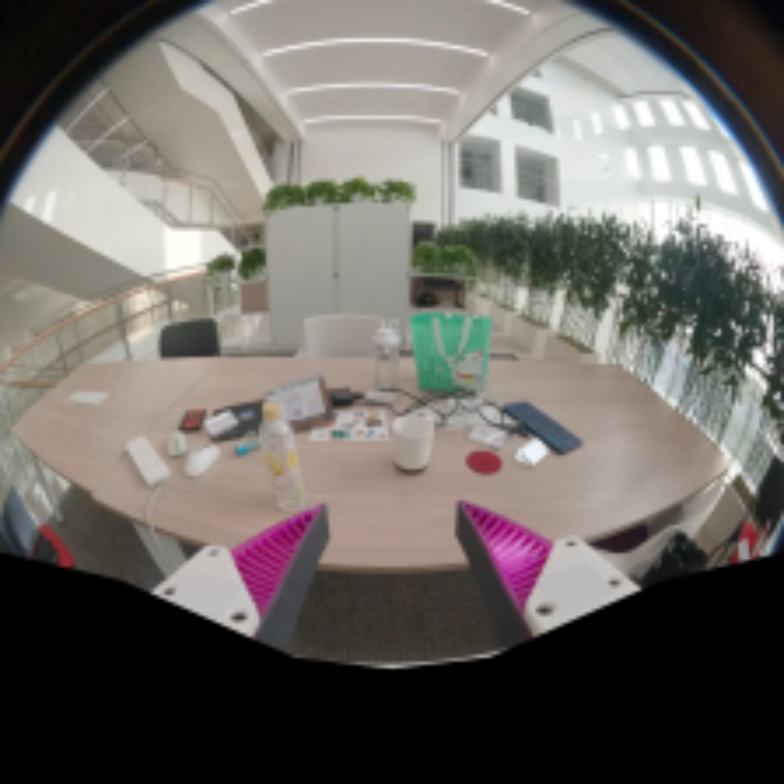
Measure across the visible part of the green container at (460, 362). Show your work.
Actual size ≈ 24.4 cm
Edges: (414, 351), (488, 351)
Size in pixels = 488 - 414 = 74 px
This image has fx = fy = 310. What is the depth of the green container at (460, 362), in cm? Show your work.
Distance from the camera = focal length · actual size / size in pixels = 310 · 24.4 / 74 = 102.2 cm
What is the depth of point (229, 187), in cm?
537.2
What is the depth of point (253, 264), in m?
3.174
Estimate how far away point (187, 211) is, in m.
3.951
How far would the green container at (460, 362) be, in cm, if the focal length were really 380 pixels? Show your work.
Distance from the camera = focal length · actual size / size in pixels = 380 · 24.4 / 74 = 125.3 cm
